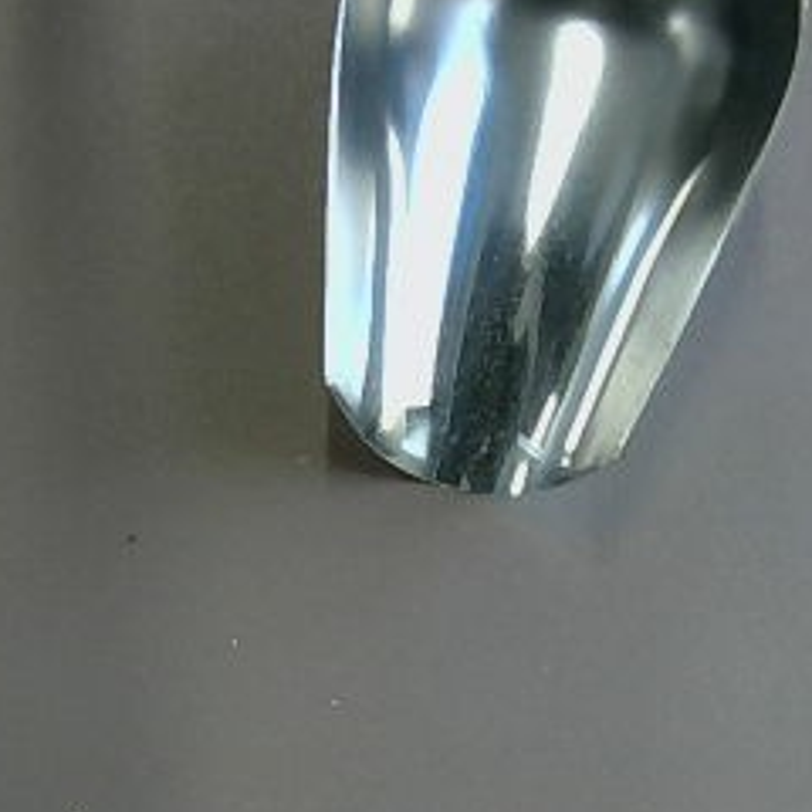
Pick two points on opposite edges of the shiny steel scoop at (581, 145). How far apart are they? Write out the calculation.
Real span ~ 9.0 cm
Edge pixels: (332, 129), (757, 158)
Apparent span = sqrt((757 - 332)**2 + (158 - 129)**2) = 426 px
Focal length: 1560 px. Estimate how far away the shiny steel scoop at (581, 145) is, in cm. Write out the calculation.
Distance from the camera = focal length * real span / apparent span = 1560 * 9.0 / 426 = 33.0 cm
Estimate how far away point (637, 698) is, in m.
0.355
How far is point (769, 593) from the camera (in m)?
0.357
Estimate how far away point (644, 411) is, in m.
0.359
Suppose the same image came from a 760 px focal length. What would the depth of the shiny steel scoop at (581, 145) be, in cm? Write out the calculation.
Distance from the camera = focal length * real span / apparent span = 760 * 9.0 / 426 = 16.1 cm
